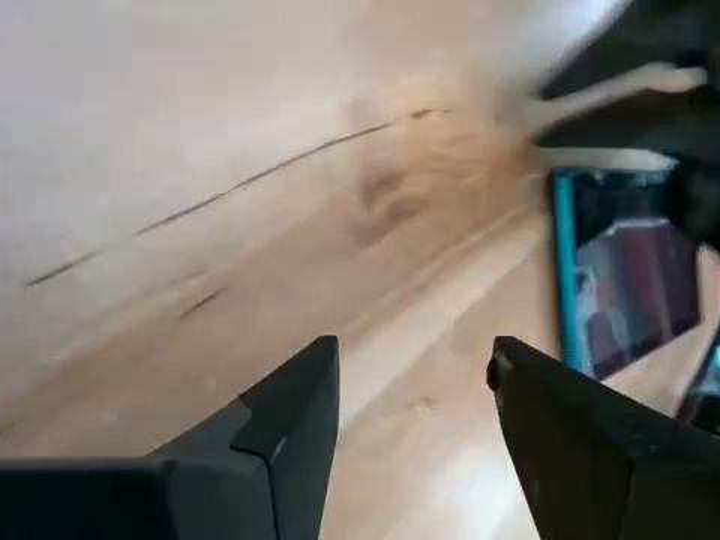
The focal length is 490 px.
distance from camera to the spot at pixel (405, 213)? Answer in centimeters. approx. 17.9 centimeters
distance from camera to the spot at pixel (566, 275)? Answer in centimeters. approx. 24.6 centimeters
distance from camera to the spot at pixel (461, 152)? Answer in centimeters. approx. 19.8 centimeters
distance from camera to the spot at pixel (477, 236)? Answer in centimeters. approx. 20.7 centimeters
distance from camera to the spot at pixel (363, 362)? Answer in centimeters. approx. 16.7 centimeters
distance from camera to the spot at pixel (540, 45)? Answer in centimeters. approx. 23.3 centimeters
